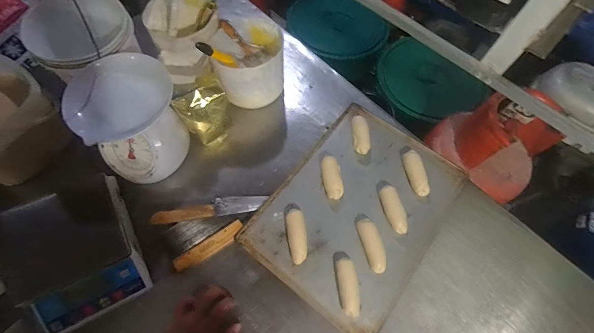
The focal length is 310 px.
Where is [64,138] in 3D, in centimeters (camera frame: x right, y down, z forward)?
(-50.9, -6.2, 68.7)

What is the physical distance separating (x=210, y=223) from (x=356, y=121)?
40.9 centimetres

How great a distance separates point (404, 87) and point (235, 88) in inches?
32.44

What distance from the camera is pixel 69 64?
0.61 metres

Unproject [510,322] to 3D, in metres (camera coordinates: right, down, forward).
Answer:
(0.423, 0.308, 0.620)

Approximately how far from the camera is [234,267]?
63.8 centimetres

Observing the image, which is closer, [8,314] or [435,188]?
[435,188]

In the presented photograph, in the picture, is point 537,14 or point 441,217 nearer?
point 537,14

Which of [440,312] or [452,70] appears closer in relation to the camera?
[440,312]

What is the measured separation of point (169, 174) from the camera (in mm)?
698

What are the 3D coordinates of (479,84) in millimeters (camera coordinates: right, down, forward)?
(668, -301, 1149)

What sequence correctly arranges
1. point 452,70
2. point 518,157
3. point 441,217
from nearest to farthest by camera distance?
point 441,217 < point 518,157 < point 452,70

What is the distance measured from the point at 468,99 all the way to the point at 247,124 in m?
0.87

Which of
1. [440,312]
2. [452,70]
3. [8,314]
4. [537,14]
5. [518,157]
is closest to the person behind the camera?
[537,14]

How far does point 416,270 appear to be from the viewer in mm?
644

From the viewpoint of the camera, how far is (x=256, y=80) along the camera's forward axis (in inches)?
27.70

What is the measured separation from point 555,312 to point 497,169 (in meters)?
0.36

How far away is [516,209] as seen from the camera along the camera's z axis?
49.42 inches

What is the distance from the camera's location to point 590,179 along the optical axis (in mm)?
1080

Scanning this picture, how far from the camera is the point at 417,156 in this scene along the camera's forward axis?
2.340ft

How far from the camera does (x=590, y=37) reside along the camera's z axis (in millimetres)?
1020

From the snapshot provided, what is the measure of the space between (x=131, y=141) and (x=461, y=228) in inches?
29.05

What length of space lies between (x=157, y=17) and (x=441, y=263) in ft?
2.81
